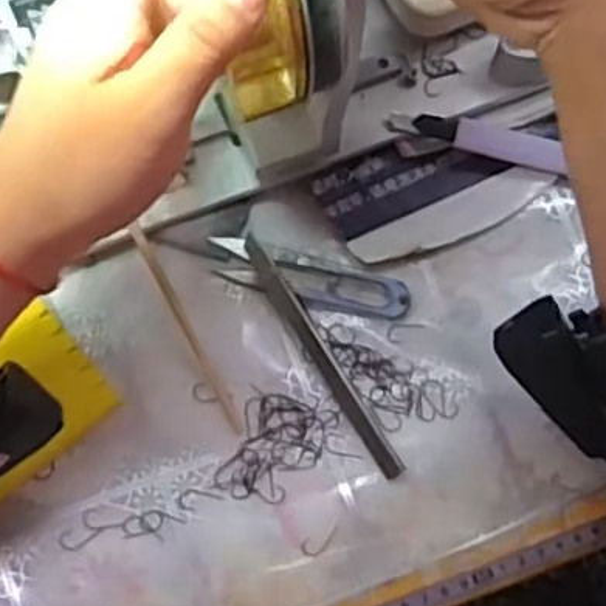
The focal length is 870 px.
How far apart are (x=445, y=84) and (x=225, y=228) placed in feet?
0.447

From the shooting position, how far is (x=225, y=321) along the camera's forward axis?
0.430 metres

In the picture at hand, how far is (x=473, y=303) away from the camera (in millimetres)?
440

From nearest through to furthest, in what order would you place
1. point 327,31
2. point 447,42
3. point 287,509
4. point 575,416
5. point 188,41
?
point 188,41, point 327,31, point 575,416, point 287,509, point 447,42

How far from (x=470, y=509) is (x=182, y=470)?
139 millimetres

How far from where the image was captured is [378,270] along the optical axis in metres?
0.441

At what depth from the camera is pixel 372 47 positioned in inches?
17.96

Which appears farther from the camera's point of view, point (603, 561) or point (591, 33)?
point (603, 561)

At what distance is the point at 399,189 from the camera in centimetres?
45.3

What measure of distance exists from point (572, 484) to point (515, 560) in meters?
0.046

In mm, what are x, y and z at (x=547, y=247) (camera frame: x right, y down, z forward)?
(126, -28, 446)

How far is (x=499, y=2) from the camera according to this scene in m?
0.321

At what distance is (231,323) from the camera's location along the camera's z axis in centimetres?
43.0

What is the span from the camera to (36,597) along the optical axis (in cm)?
39.3

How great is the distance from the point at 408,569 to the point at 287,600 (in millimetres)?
58

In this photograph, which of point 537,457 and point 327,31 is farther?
point 537,457

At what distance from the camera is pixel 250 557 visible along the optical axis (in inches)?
15.76

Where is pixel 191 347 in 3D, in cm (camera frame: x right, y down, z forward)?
(-5.4, 2.2, 42.6)

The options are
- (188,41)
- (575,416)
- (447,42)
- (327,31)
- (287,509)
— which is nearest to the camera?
(188,41)

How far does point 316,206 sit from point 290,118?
0.053m

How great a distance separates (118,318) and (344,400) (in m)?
0.119

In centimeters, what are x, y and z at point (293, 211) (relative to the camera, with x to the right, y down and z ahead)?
(-0.5, -4.7, 45.4)

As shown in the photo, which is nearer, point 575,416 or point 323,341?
point 575,416
